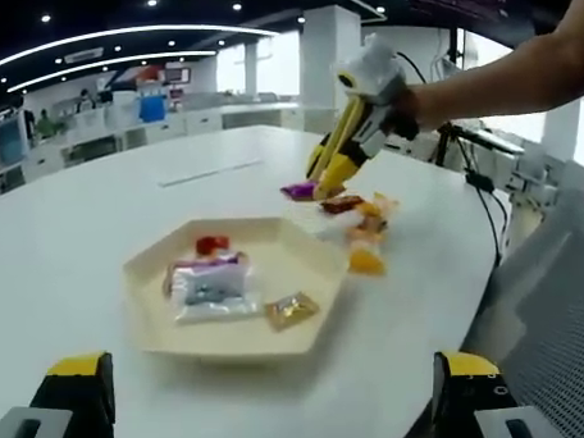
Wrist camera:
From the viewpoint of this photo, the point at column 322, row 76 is 401.3 centimeters away.
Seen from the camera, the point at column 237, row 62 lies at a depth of 532.2 centimeters.
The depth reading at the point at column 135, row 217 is 40.1 centimeters.
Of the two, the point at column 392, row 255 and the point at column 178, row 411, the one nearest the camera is the point at column 178, row 411.
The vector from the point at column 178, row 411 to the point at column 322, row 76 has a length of 464.4 centimeters.
